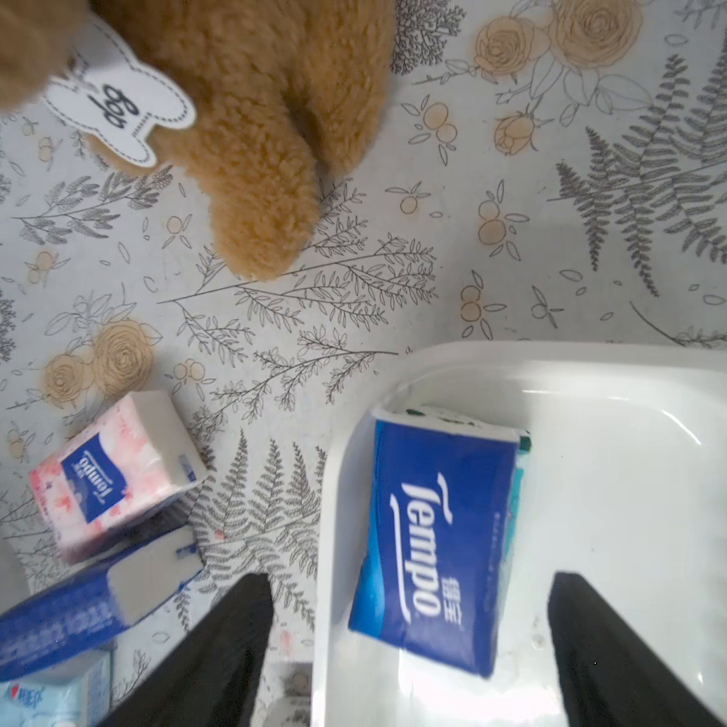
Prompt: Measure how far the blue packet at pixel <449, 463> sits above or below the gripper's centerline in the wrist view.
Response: Up 0.001 m.

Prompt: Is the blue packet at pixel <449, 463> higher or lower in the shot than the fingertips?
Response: Higher.

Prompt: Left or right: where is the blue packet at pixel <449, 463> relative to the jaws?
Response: Right.

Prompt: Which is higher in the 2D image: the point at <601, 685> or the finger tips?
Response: The finger tips.

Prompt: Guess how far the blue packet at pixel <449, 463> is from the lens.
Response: 0.133 m.

